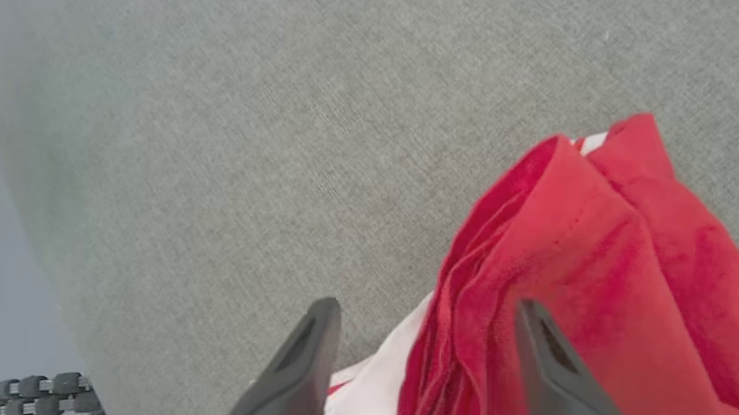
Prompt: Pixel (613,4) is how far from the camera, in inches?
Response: It's about 7.2 inches away.

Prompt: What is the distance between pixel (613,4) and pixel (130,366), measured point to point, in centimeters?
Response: It's about 27.8 centimeters.

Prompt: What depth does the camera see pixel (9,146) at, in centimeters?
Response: Roughly 29.5 centimeters from the viewpoint.

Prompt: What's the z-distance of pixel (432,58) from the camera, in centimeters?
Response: Looks like 20.2 centimeters.

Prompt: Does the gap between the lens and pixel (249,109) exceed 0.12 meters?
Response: yes

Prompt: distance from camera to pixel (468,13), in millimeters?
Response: Looks like 203 millimeters.

